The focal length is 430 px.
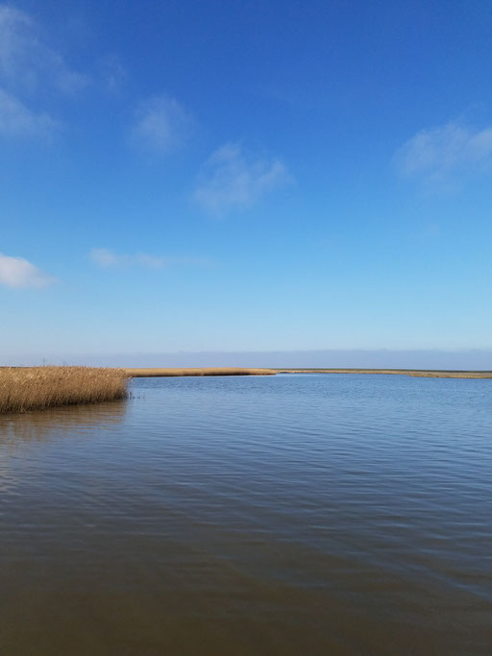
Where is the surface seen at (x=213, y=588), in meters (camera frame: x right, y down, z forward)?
(-0.38, 3.08, 5.05)

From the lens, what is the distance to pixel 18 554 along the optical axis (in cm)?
589

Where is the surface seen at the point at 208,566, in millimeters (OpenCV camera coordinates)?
(-497, 3123, 5605)

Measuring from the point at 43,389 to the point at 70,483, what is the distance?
637 inches

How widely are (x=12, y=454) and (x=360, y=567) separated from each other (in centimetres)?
1062

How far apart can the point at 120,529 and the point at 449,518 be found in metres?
5.65

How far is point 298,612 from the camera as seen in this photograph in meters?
4.56

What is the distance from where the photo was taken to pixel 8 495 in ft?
28.1

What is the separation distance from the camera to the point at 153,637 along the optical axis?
414 centimetres

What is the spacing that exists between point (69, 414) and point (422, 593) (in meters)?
20.5

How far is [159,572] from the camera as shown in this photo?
5422mm

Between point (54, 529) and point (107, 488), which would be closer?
point (54, 529)

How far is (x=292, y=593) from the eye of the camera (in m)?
4.96

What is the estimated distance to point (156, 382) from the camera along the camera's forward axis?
6116 cm

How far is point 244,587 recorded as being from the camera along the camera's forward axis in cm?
507

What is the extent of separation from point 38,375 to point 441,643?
81.2 ft

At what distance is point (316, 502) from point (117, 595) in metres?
4.48

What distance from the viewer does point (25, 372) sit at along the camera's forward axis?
2612cm

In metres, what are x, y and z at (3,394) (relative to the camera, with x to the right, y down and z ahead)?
(-11.91, 3.26, 21.00)

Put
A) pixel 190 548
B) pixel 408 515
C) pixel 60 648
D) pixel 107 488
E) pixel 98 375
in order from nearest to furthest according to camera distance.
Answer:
pixel 60 648
pixel 190 548
pixel 408 515
pixel 107 488
pixel 98 375

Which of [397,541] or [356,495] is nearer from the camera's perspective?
[397,541]

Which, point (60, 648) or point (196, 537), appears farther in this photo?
point (196, 537)

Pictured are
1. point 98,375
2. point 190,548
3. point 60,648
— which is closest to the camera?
point 60,648
